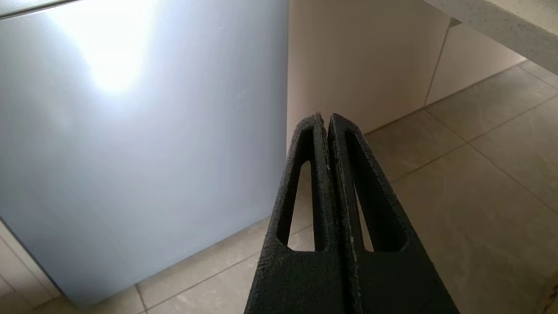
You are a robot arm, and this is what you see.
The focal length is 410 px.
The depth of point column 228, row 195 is 1.082 metres.
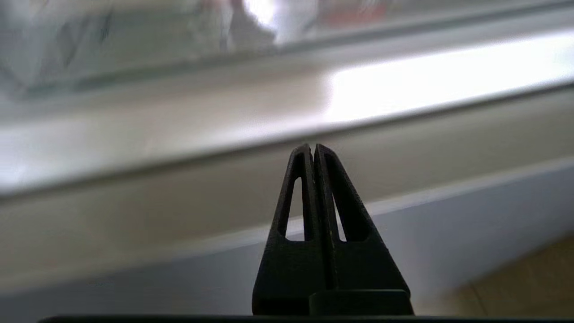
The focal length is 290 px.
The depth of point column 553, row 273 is 0.901 metres.
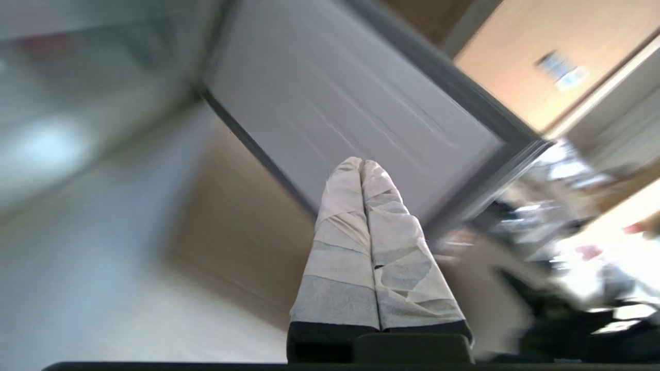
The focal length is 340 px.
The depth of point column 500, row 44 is 1.071 metres.
